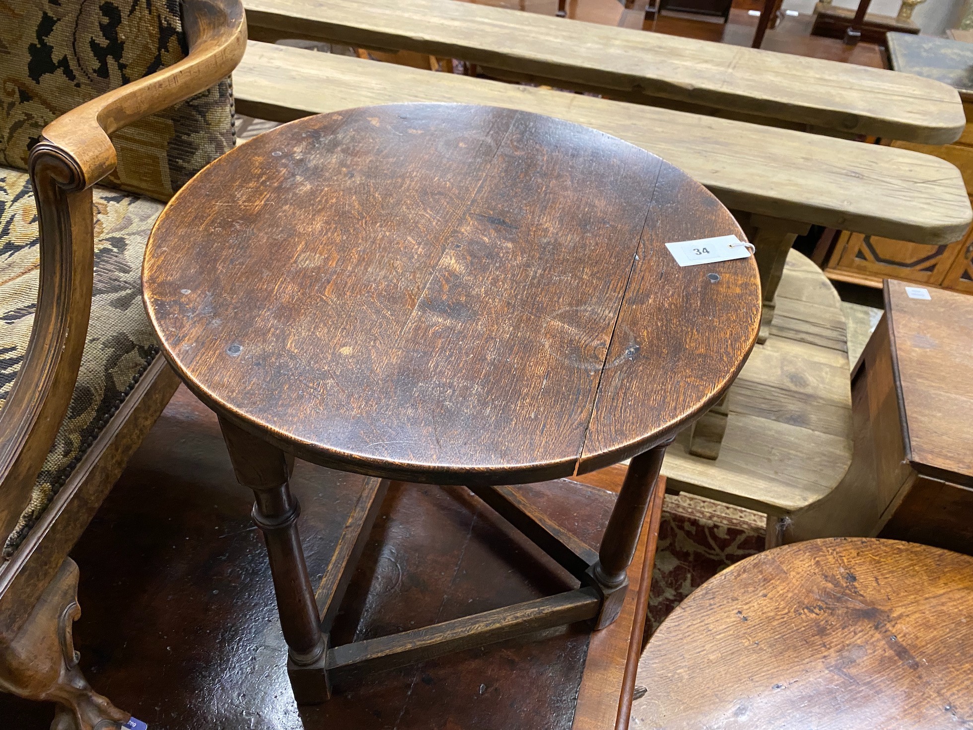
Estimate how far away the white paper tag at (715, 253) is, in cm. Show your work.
Opposite edges: (672, 255), (752, 245)
Actual size ≈ 10.8 cm
Size in the image = √((752 - 672)² + (255 - 245)²) = 81 px
Focal length ≈ 670 px
Depth = focal length · actual size / size in the image = 670 · 10.8 / 81 = 89.3 cm
